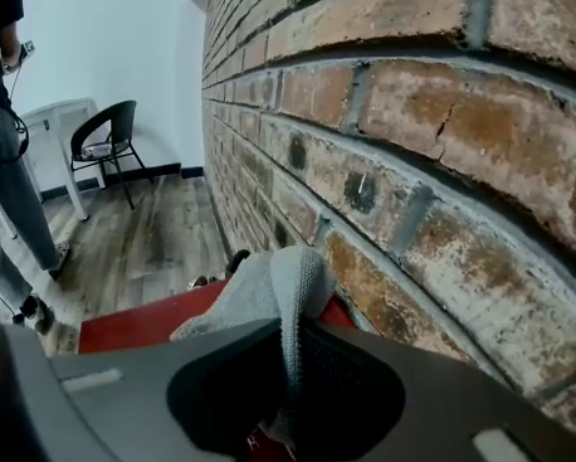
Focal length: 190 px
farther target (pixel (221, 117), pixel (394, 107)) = pixel (221, 117)
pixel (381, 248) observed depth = 11.3 cm
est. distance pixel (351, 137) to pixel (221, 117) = 54.0 cm
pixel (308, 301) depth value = 10.4 cm
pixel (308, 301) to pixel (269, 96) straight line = 23.7 cm
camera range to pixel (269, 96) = 20.9 cm
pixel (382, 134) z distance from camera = 9.4 cm
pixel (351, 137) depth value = 11.6 cm
